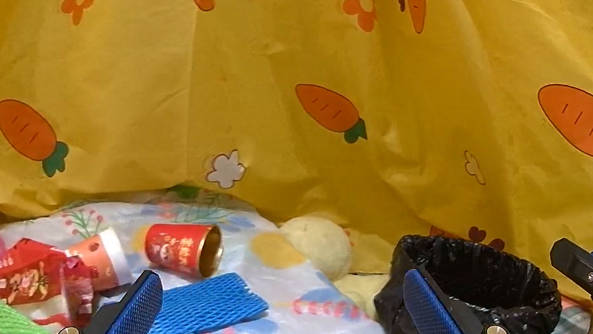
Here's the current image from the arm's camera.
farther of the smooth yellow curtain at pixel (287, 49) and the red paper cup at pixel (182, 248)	the smooth yellow curtain
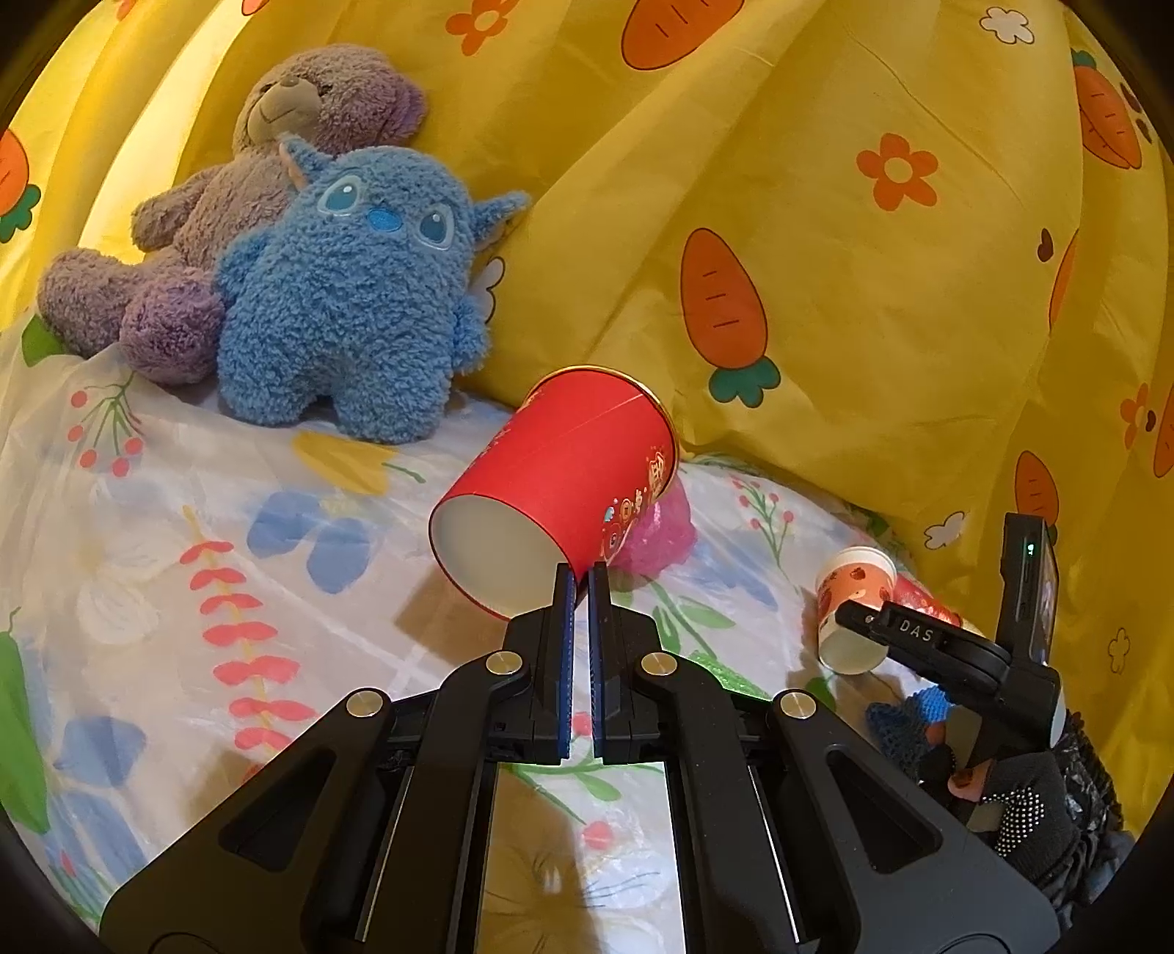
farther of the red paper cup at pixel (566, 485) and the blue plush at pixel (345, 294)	the blue plush
